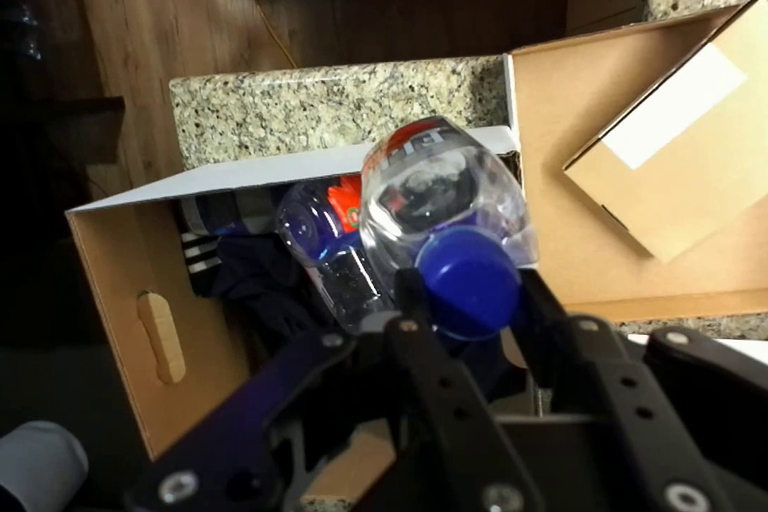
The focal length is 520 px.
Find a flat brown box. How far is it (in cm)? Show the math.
Position in the image: (715, 156)
Edges: (662, 78), (766, 194)
Size in pixels = sqrt((766 - 662)**2 + (194 - 78)**2) = 156 px
Physical size ~ 16.6 cm
Distance from the camera = focal length * physical size / size in pixels = 520 * 16.6 / 156 = 55.3 cm
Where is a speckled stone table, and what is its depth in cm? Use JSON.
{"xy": [345, 99], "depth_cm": 63.9}
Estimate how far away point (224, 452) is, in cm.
8.7
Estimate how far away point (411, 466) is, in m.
0.087
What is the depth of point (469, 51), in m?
1.383
